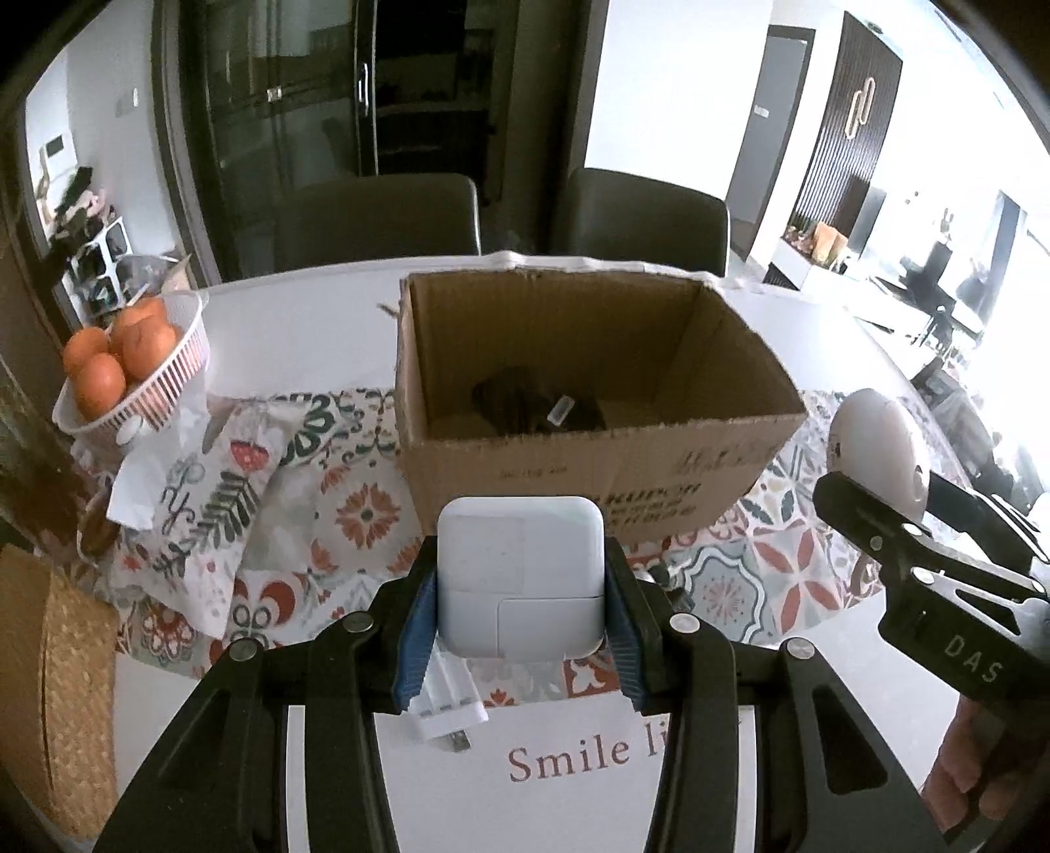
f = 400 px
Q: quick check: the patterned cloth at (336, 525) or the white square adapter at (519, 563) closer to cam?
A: white square adapter
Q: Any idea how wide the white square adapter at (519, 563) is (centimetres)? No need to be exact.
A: 4
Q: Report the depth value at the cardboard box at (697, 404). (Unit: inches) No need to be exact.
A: 13
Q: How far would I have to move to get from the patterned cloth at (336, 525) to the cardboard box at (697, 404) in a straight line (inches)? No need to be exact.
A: 12
